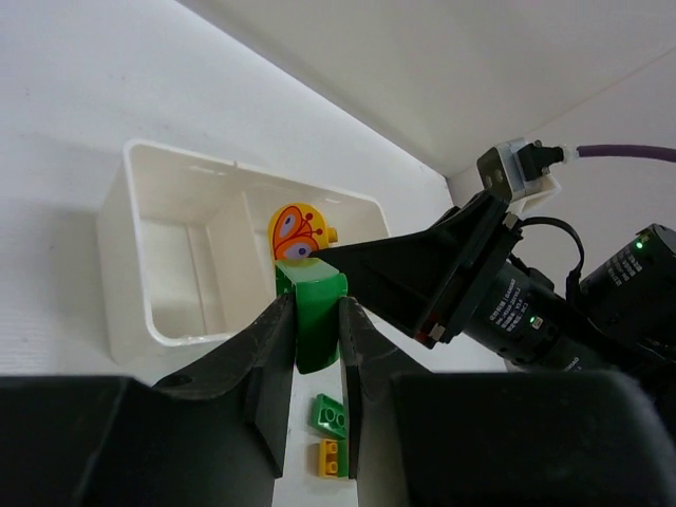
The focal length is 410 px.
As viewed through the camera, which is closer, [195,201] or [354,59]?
[195,201]

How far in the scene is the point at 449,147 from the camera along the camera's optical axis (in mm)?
911

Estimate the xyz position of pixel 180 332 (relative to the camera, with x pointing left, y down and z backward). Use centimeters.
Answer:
(13.1, 6.0, -33.8)

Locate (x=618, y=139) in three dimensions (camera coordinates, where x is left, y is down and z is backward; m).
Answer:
(-0.529, -0.227, -0.776)

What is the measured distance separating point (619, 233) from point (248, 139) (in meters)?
0.675

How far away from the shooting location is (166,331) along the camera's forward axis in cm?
32.9

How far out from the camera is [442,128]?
0.849 metres

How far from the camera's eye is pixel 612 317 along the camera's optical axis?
0.759 ft

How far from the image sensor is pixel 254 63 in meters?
0.580

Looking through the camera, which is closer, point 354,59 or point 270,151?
point 270,151

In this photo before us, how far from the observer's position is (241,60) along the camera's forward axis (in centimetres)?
55.9

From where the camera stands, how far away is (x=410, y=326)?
24.5cm

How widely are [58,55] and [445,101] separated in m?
0.626

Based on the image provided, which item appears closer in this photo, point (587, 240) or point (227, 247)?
point (227, 247)

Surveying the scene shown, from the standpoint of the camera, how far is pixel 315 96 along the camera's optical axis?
0.669 m

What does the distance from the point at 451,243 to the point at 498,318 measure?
0.056 meters

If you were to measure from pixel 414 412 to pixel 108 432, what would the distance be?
29 millimetres

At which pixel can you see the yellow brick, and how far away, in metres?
(294, 231), 0.263 metres

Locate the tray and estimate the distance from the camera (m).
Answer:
(132, 222), 0.250 m

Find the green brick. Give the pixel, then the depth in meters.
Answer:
(308,318), 0.139 meters
